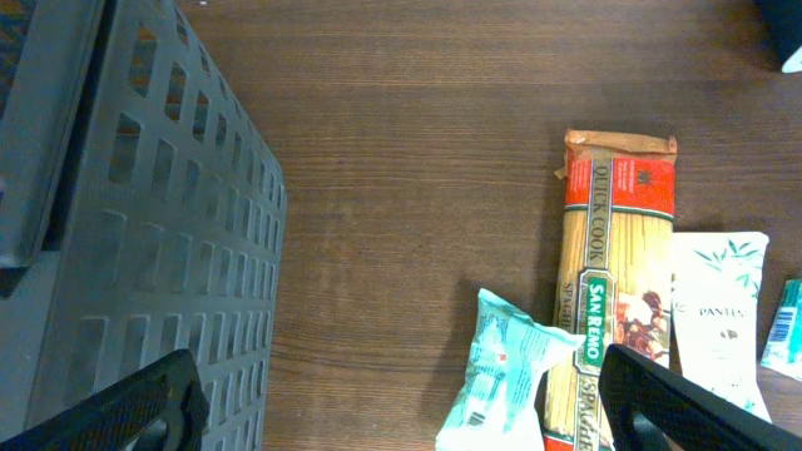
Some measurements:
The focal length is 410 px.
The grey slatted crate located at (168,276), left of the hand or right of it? I'd say left.
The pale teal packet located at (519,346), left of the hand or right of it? I'd say right.
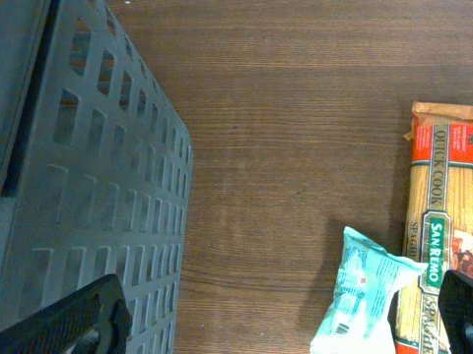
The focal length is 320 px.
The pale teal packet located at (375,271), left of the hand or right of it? I'd say right.
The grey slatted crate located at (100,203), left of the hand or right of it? I'd say left.
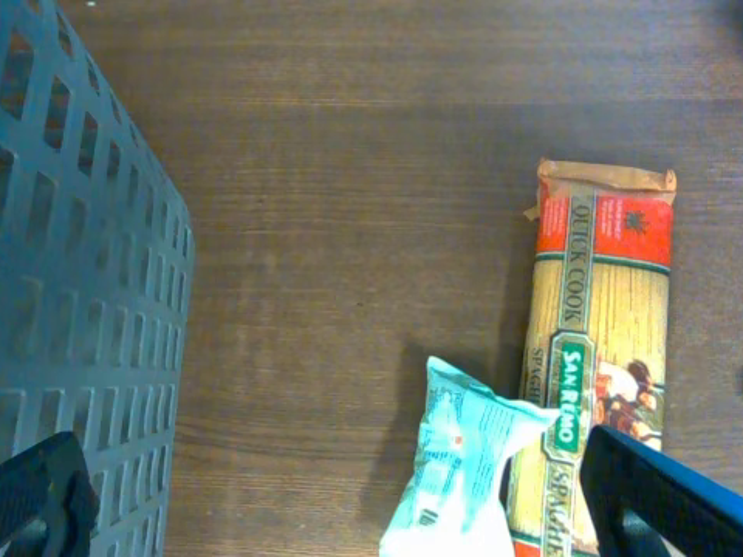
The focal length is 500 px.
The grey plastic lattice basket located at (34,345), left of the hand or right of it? I'd say left.
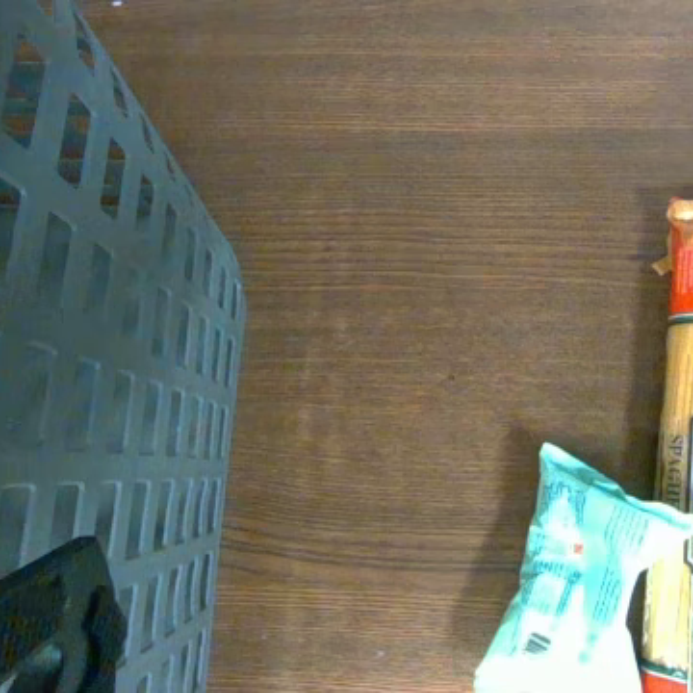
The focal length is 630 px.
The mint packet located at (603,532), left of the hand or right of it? I'd say right.
